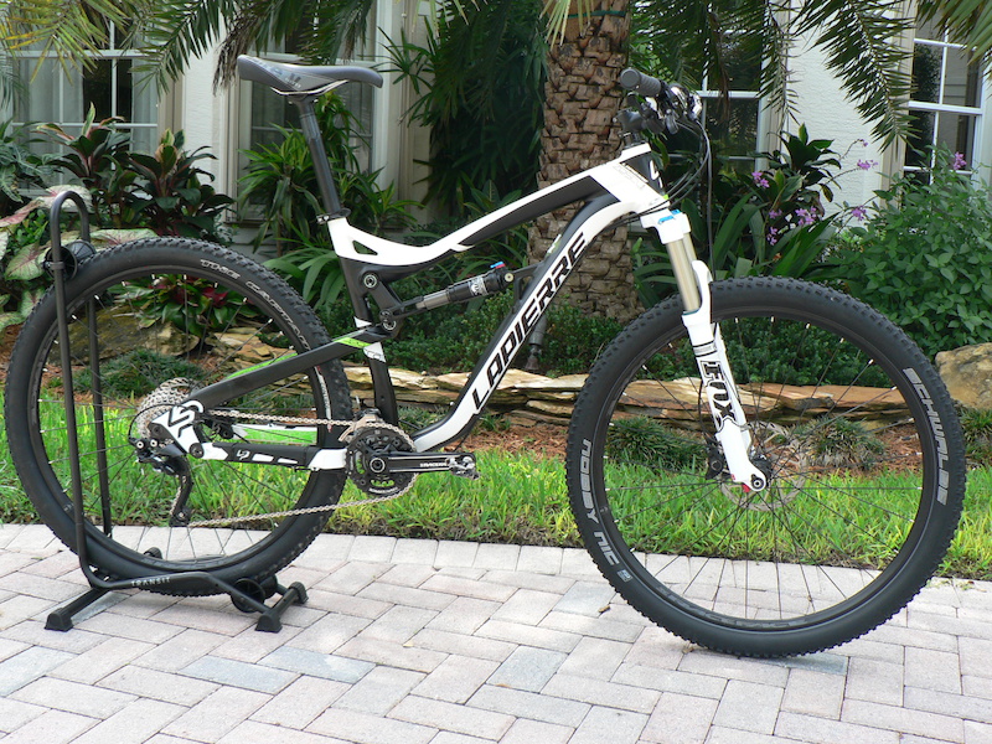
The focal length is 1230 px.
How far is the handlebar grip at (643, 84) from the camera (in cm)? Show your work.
Opposite edges: (619, 76), (661, 90)
Physical size ~ 7.3 cm
Size in pixels = sqrt((661 - 619)**2 + (90 - 76)**2) = 44 px
Distance = focal length * physical size / size in pixels = 1230 * 7.3 / 44 = 204.1 cm
